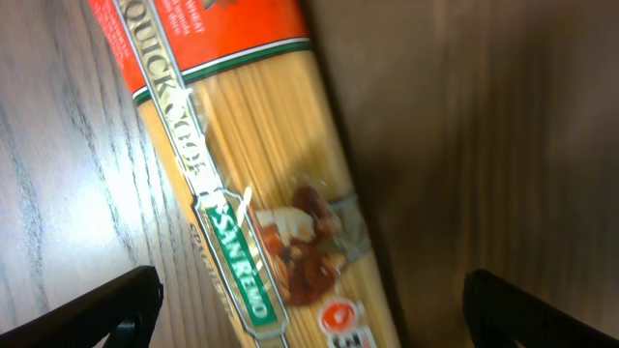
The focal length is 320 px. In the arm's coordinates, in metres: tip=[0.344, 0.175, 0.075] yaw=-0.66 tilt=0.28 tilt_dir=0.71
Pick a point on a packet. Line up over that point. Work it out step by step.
Packet: at (252, 194)
Spot straight below the gripper: (303, 223)
Error right in the image ≈ -0.024 m
Error up in the image ≈ 0.014 m
Image right, in the arm's axes = (cos(yaw), sin(yaw)) = (cos(-0.66), sin(-0.66)) = (0.790, -0.613)
Image up, in the arm's axes = (-sin(yaw), cos(yaw)) = (0.613, 0.790)
Move = error right × image right + error up × image up = -0.024 × (0.790, -0.613) + 0.014 × (0.613, 0.790) = (-0.010, 0.026) m
Goal = tip + move = (0.344, 0.175) + (-0.010, 0.026) = (0.334, 0.201) m
Length of the move = √((-0.010)² + 0.026²) = 0.028 m
Lined up already (within 0.02 m)? 0.028 ≥ 0.02, so no
